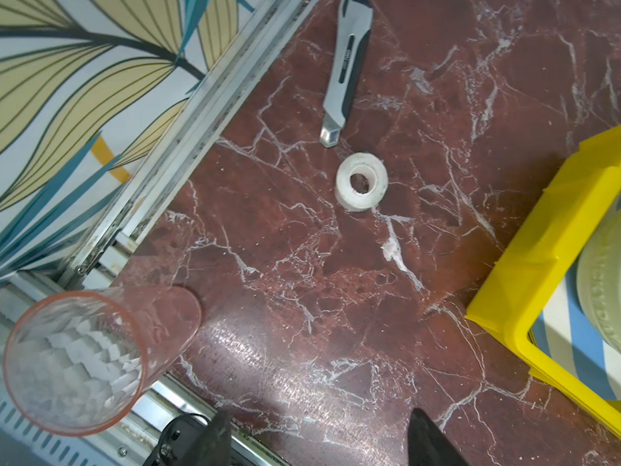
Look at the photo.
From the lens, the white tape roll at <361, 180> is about 13 in away.
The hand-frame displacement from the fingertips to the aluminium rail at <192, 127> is 6 in to the left, 2 in up and 13 in forward.
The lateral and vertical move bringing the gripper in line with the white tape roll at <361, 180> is 2 in to the right and 0 in up.
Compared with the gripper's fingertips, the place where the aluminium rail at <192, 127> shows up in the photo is higher.
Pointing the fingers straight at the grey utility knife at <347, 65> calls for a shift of 1 in to the right and 5 in up.
